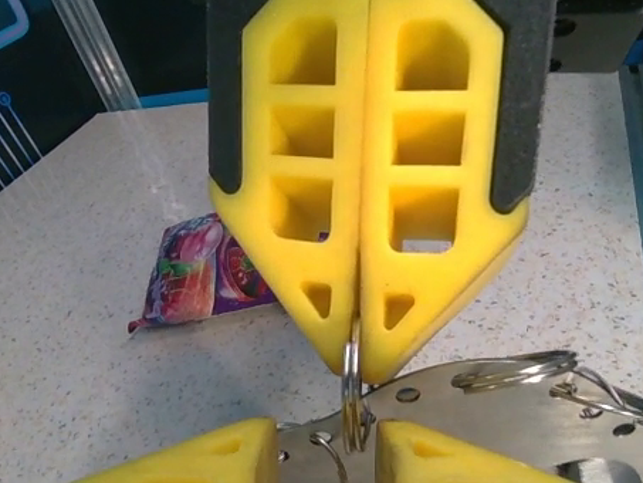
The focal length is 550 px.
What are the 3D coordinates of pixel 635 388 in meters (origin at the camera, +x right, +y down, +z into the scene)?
(0.158, 0.074, 0.277)

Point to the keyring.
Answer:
(351,401)

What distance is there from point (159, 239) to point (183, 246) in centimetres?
9.3

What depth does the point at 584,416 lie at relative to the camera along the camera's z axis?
4.13 inches

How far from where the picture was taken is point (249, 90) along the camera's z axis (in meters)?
0.09

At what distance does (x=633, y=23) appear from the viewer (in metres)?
0.11

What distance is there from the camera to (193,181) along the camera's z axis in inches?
22.82

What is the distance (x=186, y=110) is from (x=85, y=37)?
205 millimetres

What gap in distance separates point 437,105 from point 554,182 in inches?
15.08

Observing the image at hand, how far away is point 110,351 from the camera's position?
400 mm

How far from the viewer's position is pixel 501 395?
10.3cm

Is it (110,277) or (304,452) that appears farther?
(110,277)

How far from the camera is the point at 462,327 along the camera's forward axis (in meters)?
0.34

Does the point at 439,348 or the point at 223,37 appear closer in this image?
the point at 223,37

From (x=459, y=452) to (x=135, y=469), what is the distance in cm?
4.4

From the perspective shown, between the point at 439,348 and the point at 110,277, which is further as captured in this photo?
the point at 110,277

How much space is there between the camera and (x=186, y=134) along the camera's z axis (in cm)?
68.6

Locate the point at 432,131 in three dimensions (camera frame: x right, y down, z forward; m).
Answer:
(0.017, -0.017, 0.083)
